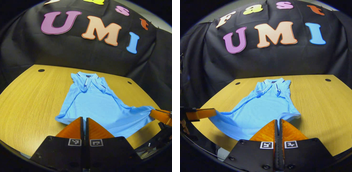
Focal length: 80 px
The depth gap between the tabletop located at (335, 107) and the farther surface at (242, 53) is 429 millimeters.
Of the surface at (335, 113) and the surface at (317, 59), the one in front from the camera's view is the surface at (335, 113).
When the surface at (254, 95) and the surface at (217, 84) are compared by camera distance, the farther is the surface at (217, 84).
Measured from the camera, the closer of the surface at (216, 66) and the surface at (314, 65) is the surface at (314, 65).
